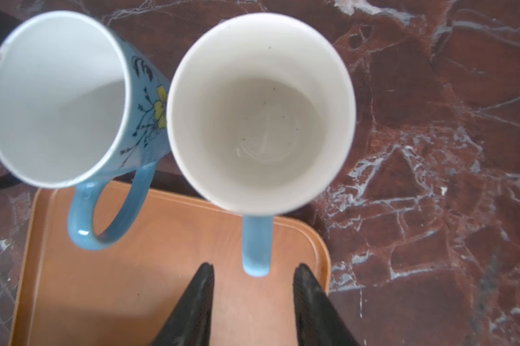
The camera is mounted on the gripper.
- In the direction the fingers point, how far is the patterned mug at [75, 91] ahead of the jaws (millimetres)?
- For the fingertips to be even with the patterned mug at [75, 91], the arm must advance 88 mm.
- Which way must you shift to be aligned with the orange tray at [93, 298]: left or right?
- In the photo, the orange tray at [93, 298] is found to the left of the gripper.
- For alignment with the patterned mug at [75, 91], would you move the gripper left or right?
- The lateral correction needed for the patterned mug at [75, 91] is to the left.
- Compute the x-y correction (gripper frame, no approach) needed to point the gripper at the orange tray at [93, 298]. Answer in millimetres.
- To line the gripper up with the orange tray at [93, 298] in its own frame, it should move 144 mm to the left and 134 mm down.
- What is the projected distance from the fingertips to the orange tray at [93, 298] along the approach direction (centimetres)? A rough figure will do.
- The forward offset of the orange tray at [93, 298] from the gripper's fingertips along the approach axis is 7 cm.
